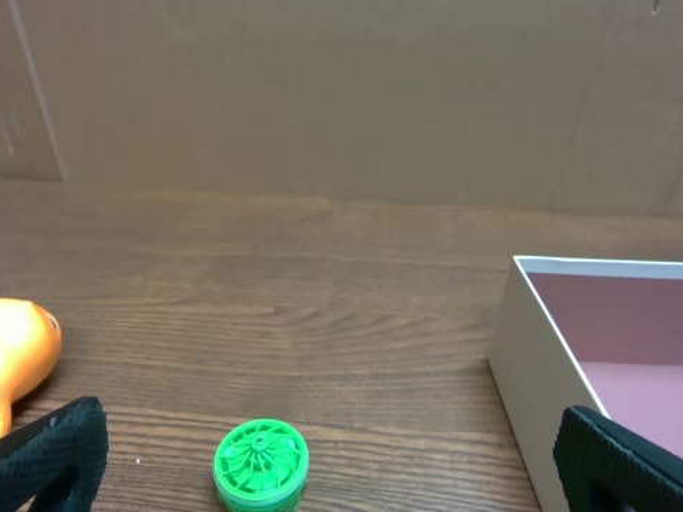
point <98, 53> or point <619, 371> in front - point <619, 371>
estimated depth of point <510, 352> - 31.0 centimetres
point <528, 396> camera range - 27.4 centimetres
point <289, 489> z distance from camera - 23.0 centimetres
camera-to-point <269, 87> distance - 54.4 centimetres
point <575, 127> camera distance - 54.7 centimetres
